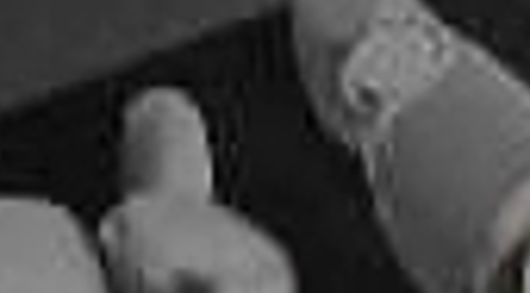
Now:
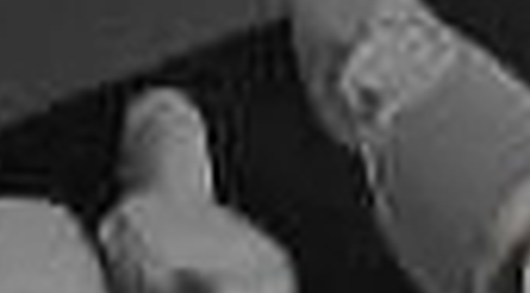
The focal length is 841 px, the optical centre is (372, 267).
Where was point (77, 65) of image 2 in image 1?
[56, 60]
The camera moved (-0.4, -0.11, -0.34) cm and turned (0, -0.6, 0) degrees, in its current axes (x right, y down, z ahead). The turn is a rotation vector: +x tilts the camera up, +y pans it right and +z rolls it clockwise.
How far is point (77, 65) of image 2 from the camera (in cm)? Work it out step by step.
Same point in image 1: (56, 60)
Lens distortion: too large to triangulate
Depth by eye ≈ 32.9 cm
